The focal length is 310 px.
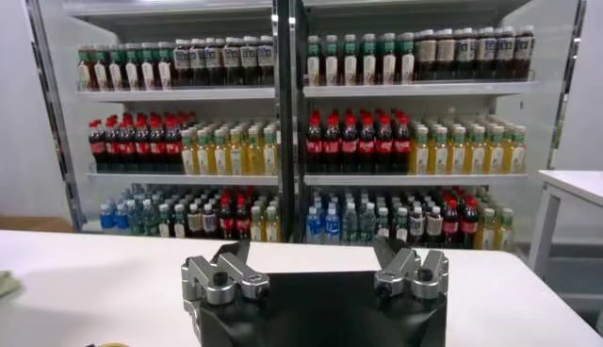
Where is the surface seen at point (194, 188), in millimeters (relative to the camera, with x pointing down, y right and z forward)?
(56, -575, 1625)

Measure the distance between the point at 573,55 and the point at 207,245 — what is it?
1.273m

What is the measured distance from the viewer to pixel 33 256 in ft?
1.895

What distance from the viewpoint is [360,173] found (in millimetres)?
1290

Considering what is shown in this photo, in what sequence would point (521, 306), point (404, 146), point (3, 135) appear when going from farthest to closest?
1. point (3, 135)
2. point (404, 146)
3. point (521, 306)

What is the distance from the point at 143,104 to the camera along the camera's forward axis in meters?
1.620

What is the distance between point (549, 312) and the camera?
1.363 feet

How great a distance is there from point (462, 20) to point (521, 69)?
368 millimetres

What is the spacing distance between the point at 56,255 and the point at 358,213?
1.049 metres

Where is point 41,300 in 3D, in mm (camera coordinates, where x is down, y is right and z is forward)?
(181, -389, 458)

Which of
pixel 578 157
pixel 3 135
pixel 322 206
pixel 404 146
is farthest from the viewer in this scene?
pixel 3 135

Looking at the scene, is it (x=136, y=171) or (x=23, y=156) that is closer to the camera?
(x=136, y=171)

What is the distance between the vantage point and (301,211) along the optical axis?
1311 mm

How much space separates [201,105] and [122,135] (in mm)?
391

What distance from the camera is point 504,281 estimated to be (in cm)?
48.1

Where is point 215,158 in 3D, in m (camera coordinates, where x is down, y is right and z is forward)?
(-0.080, -0.388, 1.351)

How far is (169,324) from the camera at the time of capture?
0.406 meters

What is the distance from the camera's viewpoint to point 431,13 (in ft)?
4.458

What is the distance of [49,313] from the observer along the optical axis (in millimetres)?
429

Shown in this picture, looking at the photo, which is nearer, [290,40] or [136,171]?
[290,40]

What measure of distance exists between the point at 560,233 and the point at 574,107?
30.82 inches

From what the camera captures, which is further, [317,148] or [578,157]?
[578,157]

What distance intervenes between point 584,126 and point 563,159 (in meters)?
0.200
